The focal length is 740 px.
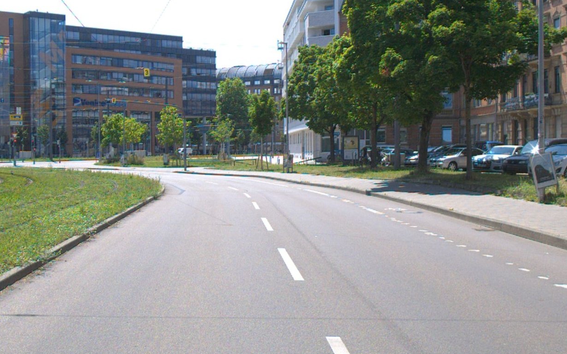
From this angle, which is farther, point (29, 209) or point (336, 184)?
point (336, 184)

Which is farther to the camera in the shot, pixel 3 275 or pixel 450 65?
pixel 450 65

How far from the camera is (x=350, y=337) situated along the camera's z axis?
21.5 ft

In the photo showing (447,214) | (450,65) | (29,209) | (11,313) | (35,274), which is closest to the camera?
(11,313)

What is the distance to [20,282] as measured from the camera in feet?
28.1

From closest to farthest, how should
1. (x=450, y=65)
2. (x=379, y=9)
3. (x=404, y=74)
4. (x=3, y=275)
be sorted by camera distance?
(x=3, y=275) → (x=450, y=65) → (x=404, y=74) → (x=379, y=9)

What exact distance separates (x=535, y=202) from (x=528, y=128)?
4479cm

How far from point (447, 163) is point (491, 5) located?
1608 cm

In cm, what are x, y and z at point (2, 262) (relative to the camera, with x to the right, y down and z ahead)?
(-353, 103, 916)

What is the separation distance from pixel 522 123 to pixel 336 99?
20708 millimetres

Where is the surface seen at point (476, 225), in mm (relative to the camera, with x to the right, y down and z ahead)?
(4441, 1067, 17566)

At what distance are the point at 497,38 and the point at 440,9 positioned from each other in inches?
94.2

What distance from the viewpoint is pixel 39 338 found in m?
6.17

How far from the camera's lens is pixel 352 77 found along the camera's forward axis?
107 ft

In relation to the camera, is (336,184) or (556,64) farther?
(556,64)

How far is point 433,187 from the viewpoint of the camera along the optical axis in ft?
101

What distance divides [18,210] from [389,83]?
19.6 meters

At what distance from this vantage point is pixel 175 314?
23.7 ft

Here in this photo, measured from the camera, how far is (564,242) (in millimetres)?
13560

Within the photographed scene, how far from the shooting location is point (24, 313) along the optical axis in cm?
706

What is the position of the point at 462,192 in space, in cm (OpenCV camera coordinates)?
(635, 52, 2691)

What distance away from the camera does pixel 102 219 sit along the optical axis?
14711 mm

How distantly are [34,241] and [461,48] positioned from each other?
20703 mm
